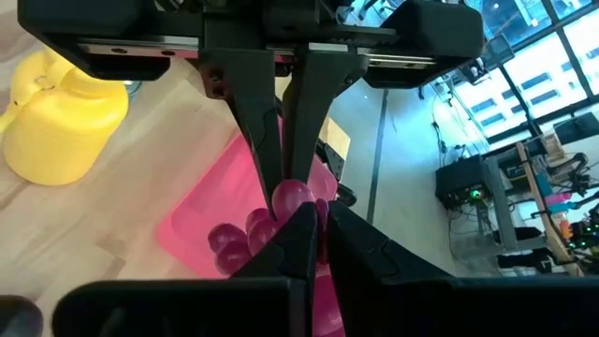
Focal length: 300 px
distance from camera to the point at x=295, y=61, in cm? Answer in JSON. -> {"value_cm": 14.3}
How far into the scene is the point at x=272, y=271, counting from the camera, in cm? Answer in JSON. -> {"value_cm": 6.1}
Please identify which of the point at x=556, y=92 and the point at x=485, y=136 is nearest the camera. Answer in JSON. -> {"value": "point at x=556, y=92"}
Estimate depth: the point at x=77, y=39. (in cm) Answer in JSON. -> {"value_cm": 11.8}
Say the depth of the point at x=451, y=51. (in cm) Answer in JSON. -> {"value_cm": 13.4}
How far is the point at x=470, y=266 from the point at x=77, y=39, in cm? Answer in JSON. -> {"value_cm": 375.2}
